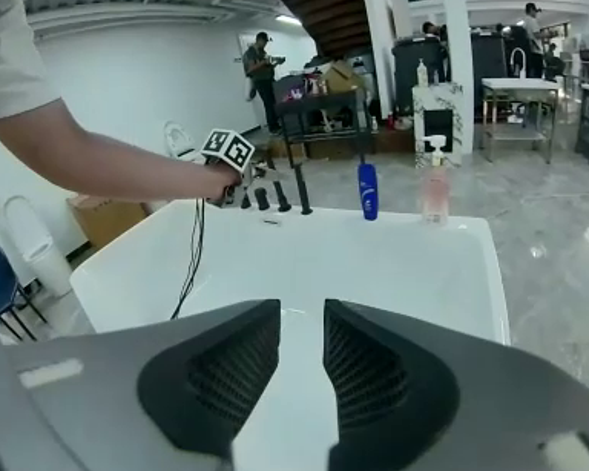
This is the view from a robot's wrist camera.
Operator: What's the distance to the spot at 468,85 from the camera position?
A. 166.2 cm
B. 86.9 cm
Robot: A
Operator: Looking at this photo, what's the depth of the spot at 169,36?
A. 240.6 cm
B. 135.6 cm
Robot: A
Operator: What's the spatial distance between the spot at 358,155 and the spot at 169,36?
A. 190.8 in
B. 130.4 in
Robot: B
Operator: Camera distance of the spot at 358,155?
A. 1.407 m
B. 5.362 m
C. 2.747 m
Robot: C
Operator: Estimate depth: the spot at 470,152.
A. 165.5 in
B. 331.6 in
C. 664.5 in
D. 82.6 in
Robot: D
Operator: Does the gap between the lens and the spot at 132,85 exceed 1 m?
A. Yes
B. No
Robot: A
